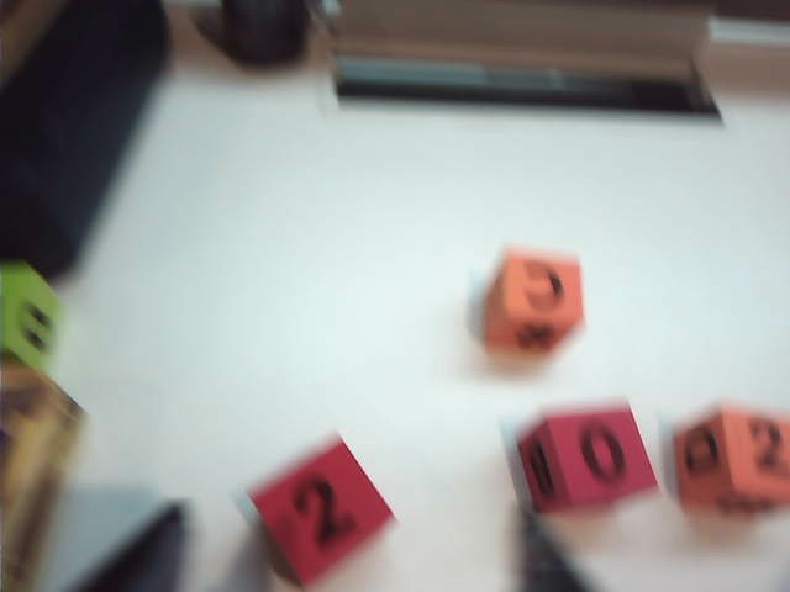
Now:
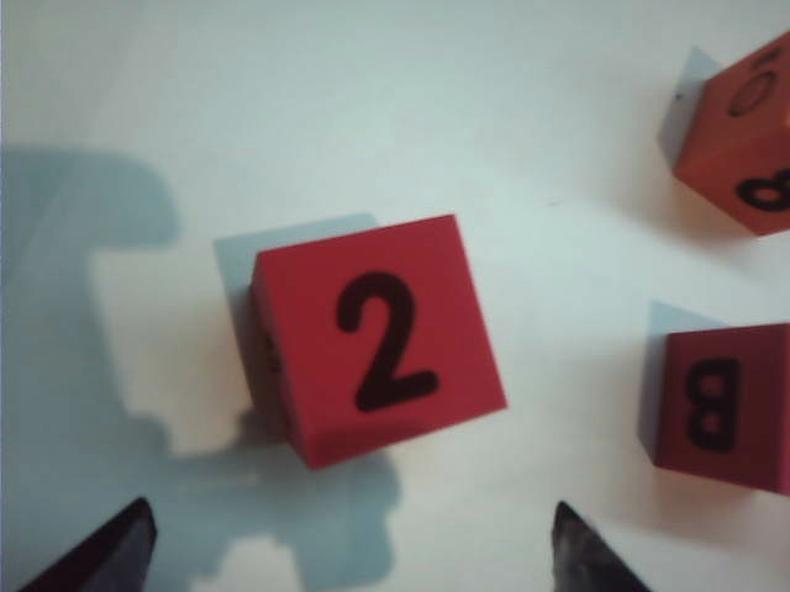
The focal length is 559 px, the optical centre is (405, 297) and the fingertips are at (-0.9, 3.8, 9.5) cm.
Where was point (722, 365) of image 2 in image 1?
[535, 444]
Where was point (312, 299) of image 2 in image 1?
[280, 503]
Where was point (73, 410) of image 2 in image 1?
out of view
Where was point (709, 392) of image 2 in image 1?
[537, 462]
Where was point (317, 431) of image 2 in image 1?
[302, 569]
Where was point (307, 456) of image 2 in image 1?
[300, 583]
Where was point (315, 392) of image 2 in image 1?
[295, 550]
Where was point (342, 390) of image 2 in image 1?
[308, 544]
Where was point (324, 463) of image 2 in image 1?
[309, 584]
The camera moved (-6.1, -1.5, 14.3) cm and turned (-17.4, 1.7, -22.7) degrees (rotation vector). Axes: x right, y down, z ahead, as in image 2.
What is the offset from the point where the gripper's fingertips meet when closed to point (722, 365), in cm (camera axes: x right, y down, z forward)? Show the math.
Same point in image 1: (535, 444)
Lens distortion: small
With the camera's turn undone = (535, 444) rotated by (17.4, -1.7, 22.7) degrees = (482, 308)
Shift in x = 482 - 722 = -240 px
Pixels from centre = 482 - 405 = 77 px
Depth = (focal length · move right - pixels from centre · move ahead) / shift = (559 · (-6.1) - 77 · 14.3) / (-240) = (-3409.9 - 1101.1) / (-240) = -4511 / (-240) = 18.8 cm
Right of the camera = (x - centre x) · depth / focal length = (722 - 405) · 18.8 / 559 = 10.7 cm
Down from the camera = (y - centre y) · depth / focal length = (365 - 297) · 18.8 / 559 = 2.3 cm
From the fingertips = (right, down, depth) - fingertips = (10.7, 2.3, 18.8) - (-0.9, 3.8, 9.5) = (11.6, -1.5, 9.3) cm
Between the fingers? no
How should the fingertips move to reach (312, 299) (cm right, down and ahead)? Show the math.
Same point in image 1: (280, 503)
Lens distortion: small
With the camera's turn undone = (280, 503) rotated by (17.4, -1.7, 22.7) degrees = (234, 266)
Shift in x = 234 - 312 = -78 px
Pixels from centre = 234 - 405 = -171 px
Depth = (focal length · move right - pixels from centre · move ahead) / shift = (559 · (-6.1) - (-171) · 14.3) / (-78) = (-3409.9 - (-2445.3)) / (-78) = -964.6 / (-78) = 12.4 cm
Right of the camera = (x - centre x) · depth / focal length = (312 - 405) · 12.4 / 559 = -2.1 cm
Down from the camera = (y - centre y) · depth / focal length = (299 - 297) · 12.4 / 559 = 0.0 cm
From the fingertips = (right, down, depth) - fingertips = (-2.1, 0.0, 12.4) - (-0.9, 3.8, 9.5) = (-1.2, -3.8, 2.9) cm
Between the fingers? no
